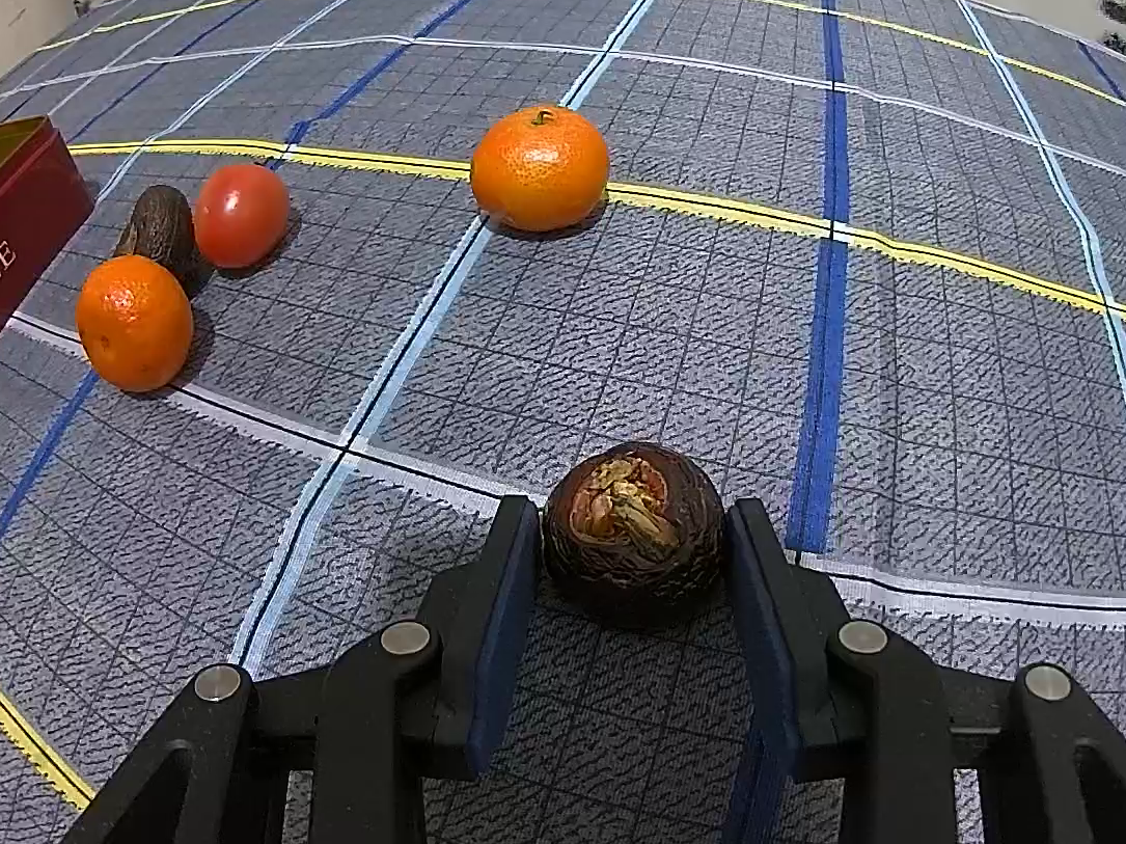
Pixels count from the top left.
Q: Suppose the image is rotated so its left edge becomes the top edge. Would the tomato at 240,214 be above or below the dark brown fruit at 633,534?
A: Above
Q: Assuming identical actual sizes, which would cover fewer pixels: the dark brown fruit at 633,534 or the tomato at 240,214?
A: The tomato
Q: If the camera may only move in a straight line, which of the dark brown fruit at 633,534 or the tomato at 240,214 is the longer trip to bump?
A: The tomato
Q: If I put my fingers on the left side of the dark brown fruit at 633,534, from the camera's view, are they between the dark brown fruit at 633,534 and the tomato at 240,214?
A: Yes
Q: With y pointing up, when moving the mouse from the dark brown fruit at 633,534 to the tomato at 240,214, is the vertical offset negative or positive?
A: Positive
